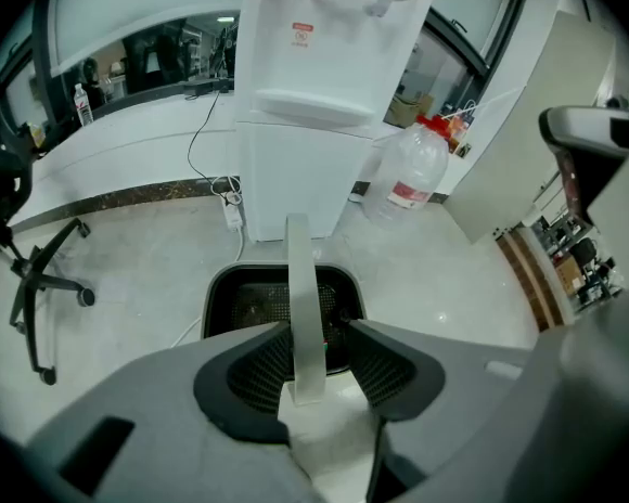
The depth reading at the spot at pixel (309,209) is 0.471 m.
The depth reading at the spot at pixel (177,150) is 0.436 m.
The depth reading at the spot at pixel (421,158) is 0.463 m.
